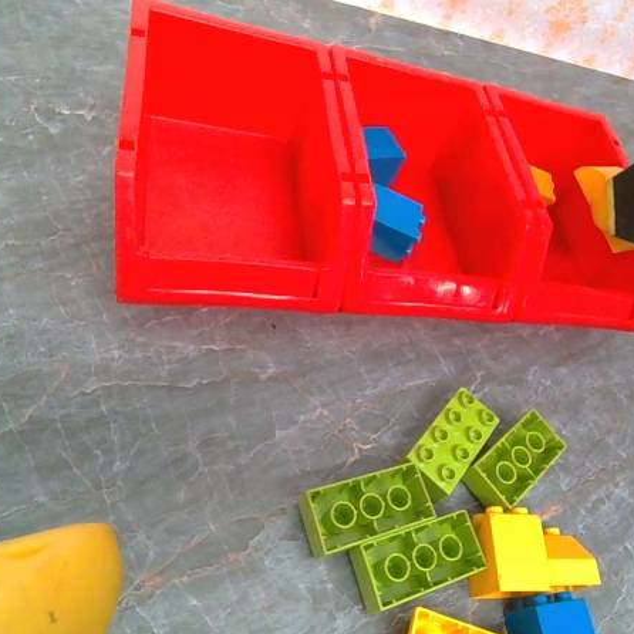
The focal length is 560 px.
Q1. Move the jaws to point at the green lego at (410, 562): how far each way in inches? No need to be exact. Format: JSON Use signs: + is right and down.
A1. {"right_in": 0, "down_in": 6}

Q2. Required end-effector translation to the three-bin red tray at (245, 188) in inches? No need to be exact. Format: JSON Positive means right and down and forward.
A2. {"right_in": -4, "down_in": 0, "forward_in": 13}

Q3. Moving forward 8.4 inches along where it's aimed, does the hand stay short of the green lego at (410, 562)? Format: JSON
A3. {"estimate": false}

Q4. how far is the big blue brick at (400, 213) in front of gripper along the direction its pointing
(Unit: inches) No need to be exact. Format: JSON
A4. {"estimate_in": 12}

